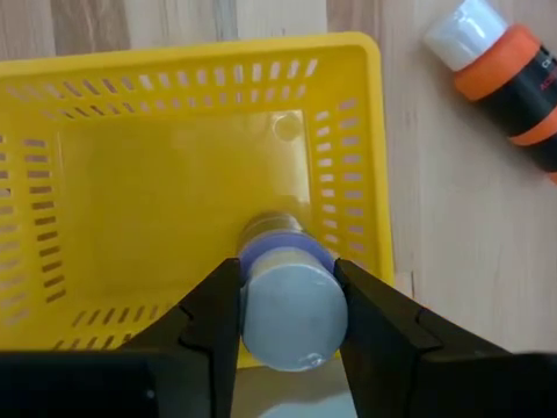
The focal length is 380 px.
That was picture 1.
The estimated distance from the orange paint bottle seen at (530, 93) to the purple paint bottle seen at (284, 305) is 15.0 cm.
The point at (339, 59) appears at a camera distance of 13.8 cm.
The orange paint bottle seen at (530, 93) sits 16.8 cm from the camera.
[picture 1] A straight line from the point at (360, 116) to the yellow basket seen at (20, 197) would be 14.2 cm long.
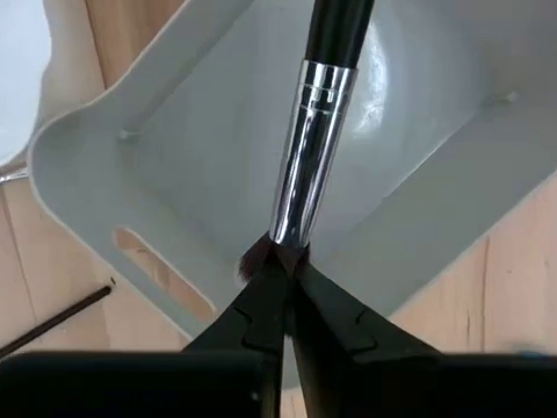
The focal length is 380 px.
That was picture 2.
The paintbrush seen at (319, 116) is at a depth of 8.9 cm.
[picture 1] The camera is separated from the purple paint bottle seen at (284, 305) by 8.9 cm.
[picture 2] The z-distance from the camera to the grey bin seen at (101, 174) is 16.6 cm.
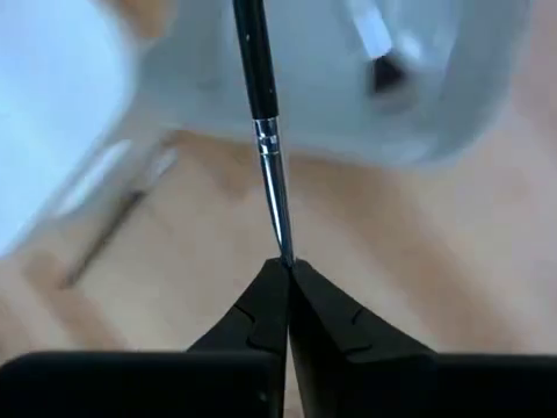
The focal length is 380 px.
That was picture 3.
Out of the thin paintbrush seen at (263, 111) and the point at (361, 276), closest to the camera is the thin paintbrush seen at (263, 111).
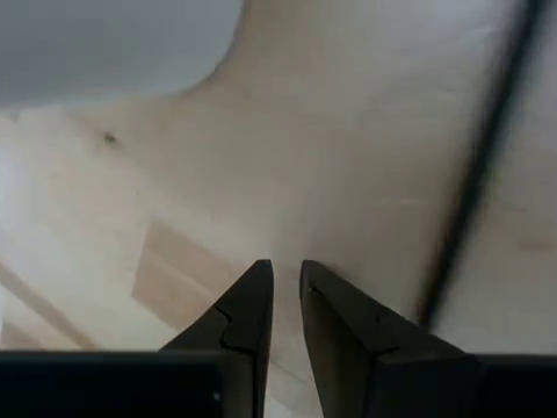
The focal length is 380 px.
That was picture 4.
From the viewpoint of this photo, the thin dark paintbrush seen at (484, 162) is 9.1 cm away.
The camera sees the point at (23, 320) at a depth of 18.3 cm.
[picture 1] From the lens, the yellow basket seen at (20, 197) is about 15.1 cm away.
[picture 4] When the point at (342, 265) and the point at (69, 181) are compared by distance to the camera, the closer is the point at (342, 265).
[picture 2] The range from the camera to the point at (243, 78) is 19.9 cm.
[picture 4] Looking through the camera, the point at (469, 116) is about 9.0 cm away.
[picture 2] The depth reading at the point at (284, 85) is 20.0 cm.
